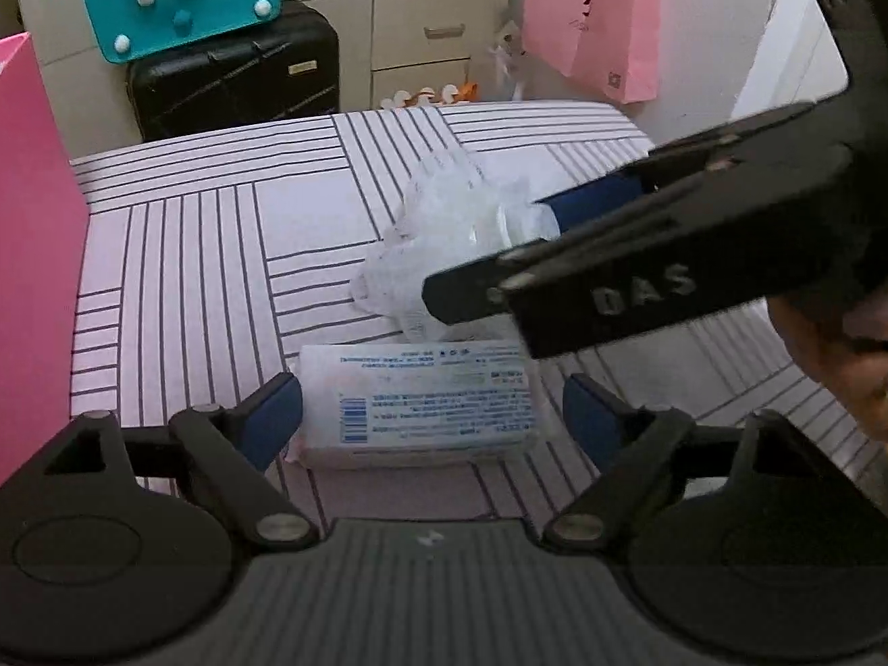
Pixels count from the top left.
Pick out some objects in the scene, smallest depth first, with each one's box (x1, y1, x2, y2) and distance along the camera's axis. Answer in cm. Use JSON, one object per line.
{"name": "white plastic packet", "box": [288, 340, 540, 469], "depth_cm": 15.9}
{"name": "black suitcase", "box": [126, 0, 340, 141], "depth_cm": 74.2}
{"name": "beige cabinet", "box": [42, 47, 141, 157], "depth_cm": 77.4}
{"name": "white plastic packet", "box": [468, 22, 528, 102], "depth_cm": 108.2}
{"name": "beige cabinet", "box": [371, 59, 469, 109], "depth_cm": 111.5}

